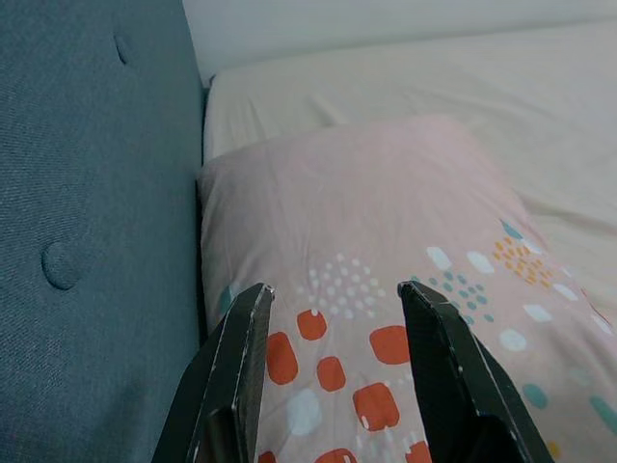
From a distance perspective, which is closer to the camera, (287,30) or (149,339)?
(149,339)

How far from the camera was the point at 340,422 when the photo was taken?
0.855 ft

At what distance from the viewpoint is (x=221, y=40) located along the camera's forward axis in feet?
2.545

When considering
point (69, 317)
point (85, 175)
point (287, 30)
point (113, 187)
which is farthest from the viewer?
point (287, 30)

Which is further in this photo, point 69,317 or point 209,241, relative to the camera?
point 209,241

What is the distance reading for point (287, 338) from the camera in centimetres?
30.2

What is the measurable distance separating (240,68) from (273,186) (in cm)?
48.7

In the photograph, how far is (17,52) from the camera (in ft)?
0.547

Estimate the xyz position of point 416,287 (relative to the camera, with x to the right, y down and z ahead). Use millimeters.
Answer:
(29, 15, 106)

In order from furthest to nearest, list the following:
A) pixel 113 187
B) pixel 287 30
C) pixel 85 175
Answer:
pixel 287 30 → pixel 113 187 → pixel 85 175

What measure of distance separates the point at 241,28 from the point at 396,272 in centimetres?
65.0

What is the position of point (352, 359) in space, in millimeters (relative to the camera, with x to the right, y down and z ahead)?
(30, 92, 283)

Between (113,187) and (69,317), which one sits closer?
(69,317)

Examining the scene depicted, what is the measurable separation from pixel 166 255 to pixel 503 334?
0.885ft

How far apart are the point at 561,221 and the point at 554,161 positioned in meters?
0.124

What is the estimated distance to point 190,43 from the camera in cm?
70.4

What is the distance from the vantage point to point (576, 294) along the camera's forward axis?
1.133 feet

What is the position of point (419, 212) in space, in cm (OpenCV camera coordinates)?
(10.3, -1.7, 37.4)

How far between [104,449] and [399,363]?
183mm

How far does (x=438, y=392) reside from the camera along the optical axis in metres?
0.083

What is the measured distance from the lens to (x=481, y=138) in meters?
0.638

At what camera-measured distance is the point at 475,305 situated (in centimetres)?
30.5

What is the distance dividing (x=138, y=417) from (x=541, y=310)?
296 mm
